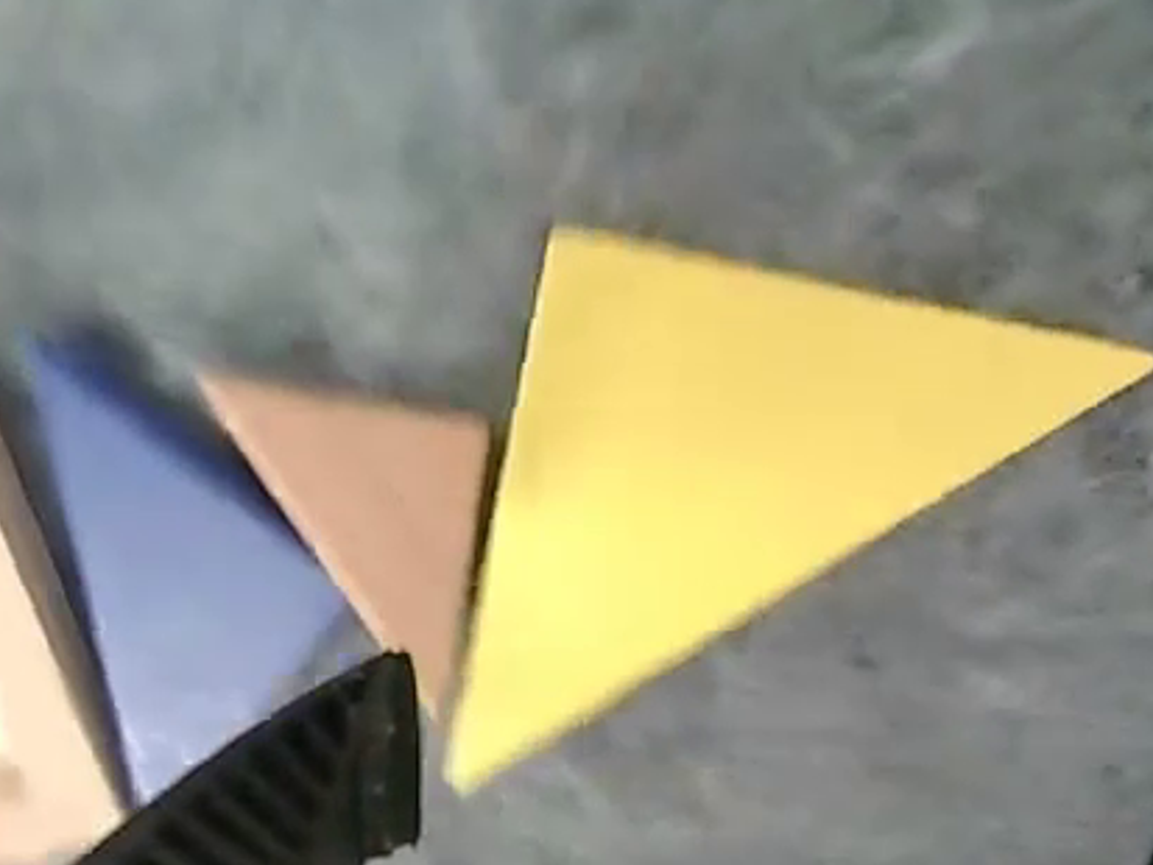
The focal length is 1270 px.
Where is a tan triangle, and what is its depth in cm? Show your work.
Location: (369, 500)
Endpoints: (320, 555), (493, 432)
Apparent size = √((493 - 320)² + (555 - 432)²) = 212 px
Real size ≈ 2.6 cm
Depth = focal length · real size / apparent size = 1270 · 2.6 / 212 = 15.6 cm
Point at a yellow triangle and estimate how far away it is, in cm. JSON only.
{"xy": [718, 459], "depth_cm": 14.9}
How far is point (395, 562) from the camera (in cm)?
15.4
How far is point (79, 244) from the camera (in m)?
0.151
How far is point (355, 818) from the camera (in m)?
0.113
